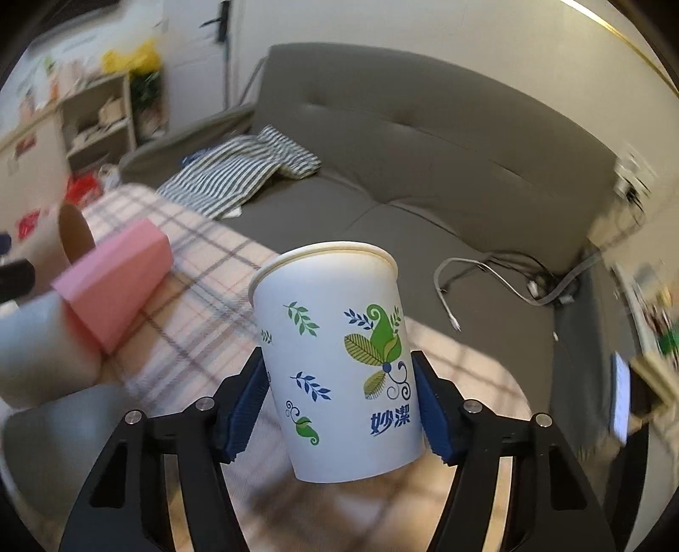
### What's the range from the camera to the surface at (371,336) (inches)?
Close to 3.4 inches.

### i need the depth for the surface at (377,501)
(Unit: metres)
The surface at (377,501) sits about 0.106 metres away.

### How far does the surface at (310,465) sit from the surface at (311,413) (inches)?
It's about 0.8 inches.

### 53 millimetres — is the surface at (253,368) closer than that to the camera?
no

